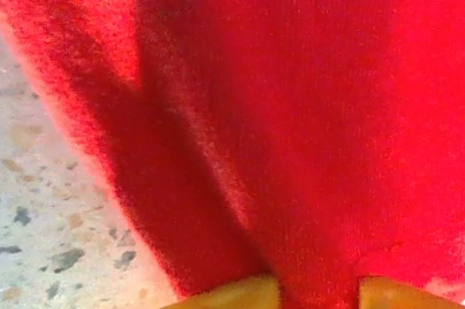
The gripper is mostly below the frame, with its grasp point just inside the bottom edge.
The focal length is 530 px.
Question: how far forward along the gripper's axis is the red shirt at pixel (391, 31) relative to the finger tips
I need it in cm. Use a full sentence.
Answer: Counting only the direction the gripper points, the red shirt at pixel (391, 31) is ahead of the jaw tips by 1.0 cm.

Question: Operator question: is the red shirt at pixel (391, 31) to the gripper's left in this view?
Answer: no

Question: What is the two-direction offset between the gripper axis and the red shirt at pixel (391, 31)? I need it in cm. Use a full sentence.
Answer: In the gripper's own frame, pointing the fingers straight at the red shirt at pixel (391, 31) calls for a shift of 1.1 cm to the right and 4.7 cm up.

